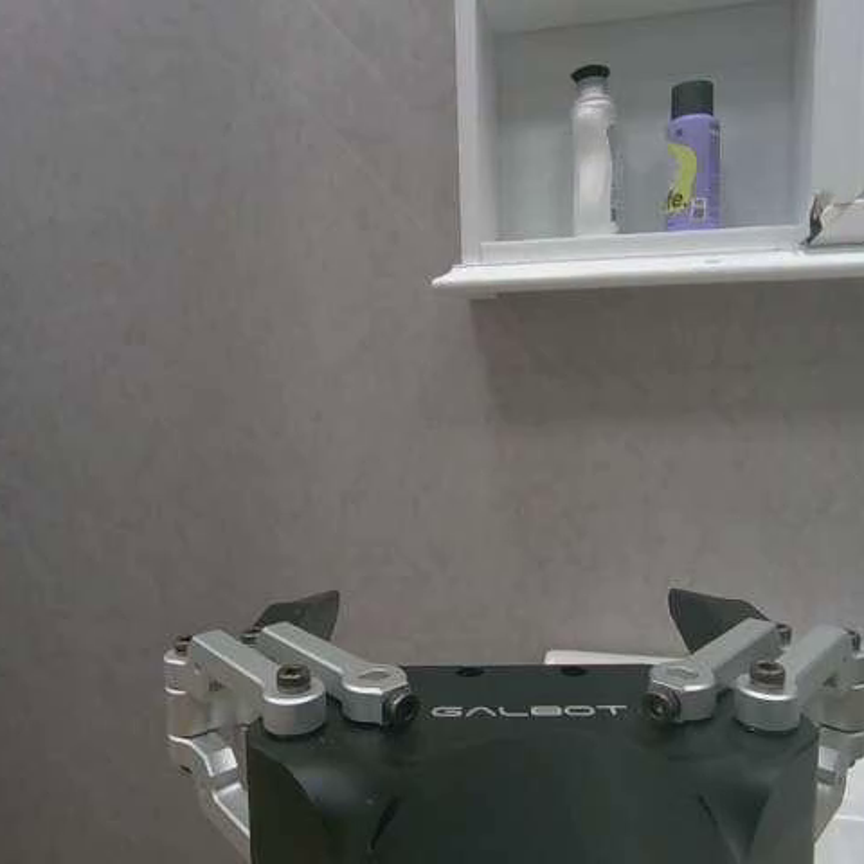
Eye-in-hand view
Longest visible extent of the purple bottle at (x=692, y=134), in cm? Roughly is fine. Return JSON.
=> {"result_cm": 12}
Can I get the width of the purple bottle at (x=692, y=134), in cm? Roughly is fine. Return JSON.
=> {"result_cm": 4}
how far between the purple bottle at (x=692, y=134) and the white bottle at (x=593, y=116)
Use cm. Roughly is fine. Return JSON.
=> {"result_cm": 9}
